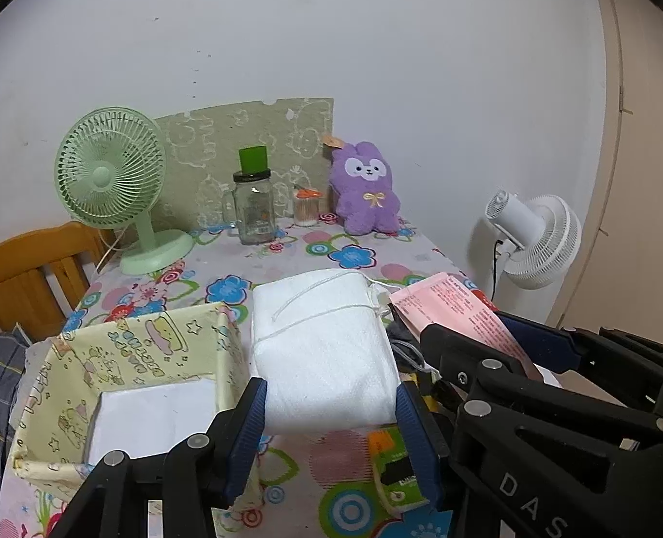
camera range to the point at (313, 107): 59.2 cm.
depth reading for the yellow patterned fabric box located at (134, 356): 23.3 cm.
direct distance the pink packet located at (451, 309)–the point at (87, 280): 87.4 cm.
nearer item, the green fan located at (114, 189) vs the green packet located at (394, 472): The green packet.
